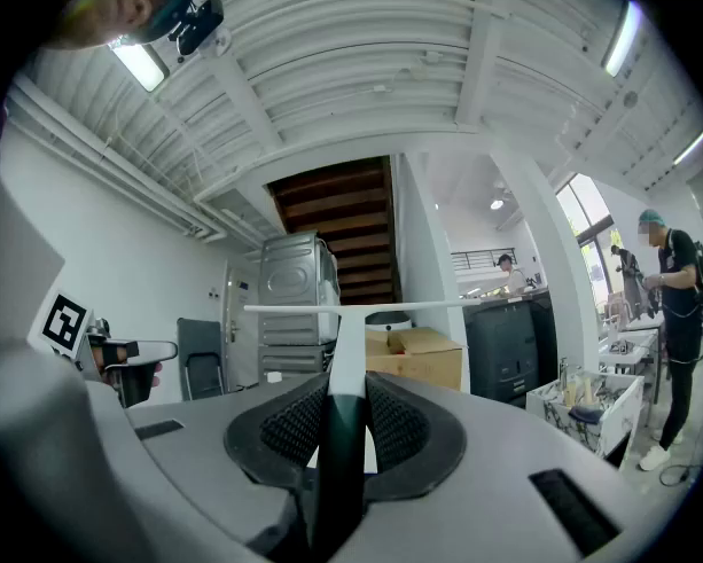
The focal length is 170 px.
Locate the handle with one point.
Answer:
(345, 337)

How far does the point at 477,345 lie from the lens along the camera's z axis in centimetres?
96.9

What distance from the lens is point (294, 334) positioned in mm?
1107

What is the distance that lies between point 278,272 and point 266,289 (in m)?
0.154

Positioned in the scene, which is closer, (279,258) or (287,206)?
(279,258)

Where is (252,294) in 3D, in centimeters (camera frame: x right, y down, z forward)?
(-172.6, 21.5, 280.4)

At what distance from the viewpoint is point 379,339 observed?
47.88 inches

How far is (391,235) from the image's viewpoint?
1976mm

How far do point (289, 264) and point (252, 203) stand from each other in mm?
1067

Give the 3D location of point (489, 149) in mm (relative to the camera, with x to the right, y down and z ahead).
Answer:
(1252, -1225, 1104)

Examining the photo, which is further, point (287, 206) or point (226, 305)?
point (226, 305)

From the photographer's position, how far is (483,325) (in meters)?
0.939

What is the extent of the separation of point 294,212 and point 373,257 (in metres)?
1.117

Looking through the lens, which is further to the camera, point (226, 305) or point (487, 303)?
point (226, 305)

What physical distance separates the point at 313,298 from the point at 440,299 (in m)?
0.830

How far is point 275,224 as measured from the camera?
2054mm

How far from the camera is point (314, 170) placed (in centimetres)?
162.7

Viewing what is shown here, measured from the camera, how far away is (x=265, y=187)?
1.533 meters
